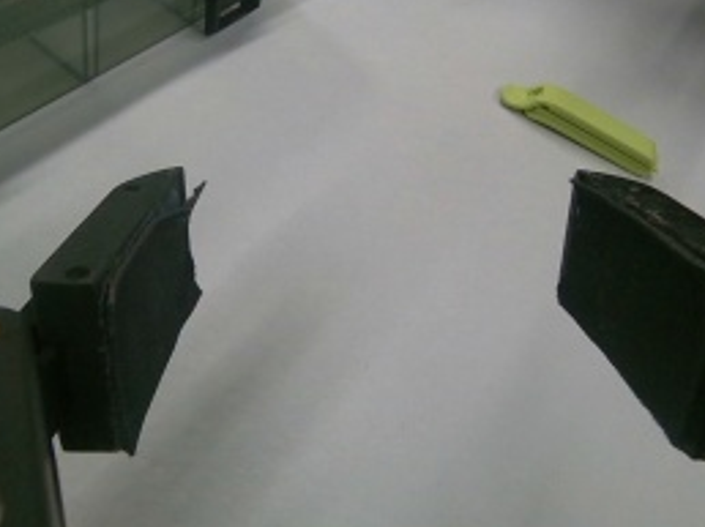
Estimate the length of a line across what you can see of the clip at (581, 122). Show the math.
Physical size ≈ 6.4 cm
Edges: (509, 84), (656, 162)
Size in the image = √((656 − 509)² + (162 − 84)²) = 166 px
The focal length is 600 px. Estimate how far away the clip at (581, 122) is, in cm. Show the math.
Depth = focal length × physical size / size in the image = 600 × 6.4 / 166 = 23.1 cm
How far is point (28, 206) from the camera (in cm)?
16.0
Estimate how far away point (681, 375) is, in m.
0.07
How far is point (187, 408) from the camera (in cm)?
14.1
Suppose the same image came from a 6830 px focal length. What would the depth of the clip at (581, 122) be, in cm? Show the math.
Depth = focal length × physical size / size in the image = 6830 × 6.4 / 166 = 263.3 cm
